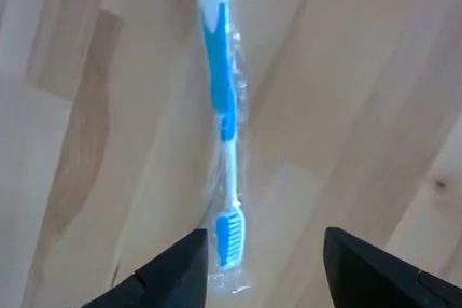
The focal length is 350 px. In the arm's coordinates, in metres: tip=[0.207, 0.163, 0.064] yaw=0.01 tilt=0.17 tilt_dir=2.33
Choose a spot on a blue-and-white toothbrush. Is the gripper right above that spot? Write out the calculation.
Blue-and-white toothbrush: at (214, 13)
Spot straight below the gripper: (278, 190)
Error right in the picture: about -0.030 m
Error up in the picture: about 0.082 m
Picture right, in the arm's axes = (cos(yaw), sin(yaw)) = (cos(0.01), sin(0.01)) = (1.000, 0.010)
Picture up, in the arm's axes = (-sin(yaw), cos(yaw)) = (-0.010, 1.000)
Move = error right * picture right + error up * picture up = -0.030 * (1.000, 0.010) + 0.082 * (-0.010, 1.000) = (-0.031, 0.082) m
Goal = tip + move = (0.207, 0.163) + (-0.031, 0.082) = (0.176, 0.245) m
Length of the move = sqrt((-0.031)^2 + 0.082^2) = 0.088 m
Lined up (within 0.02 m)? 0.088 >= 0.02, so no
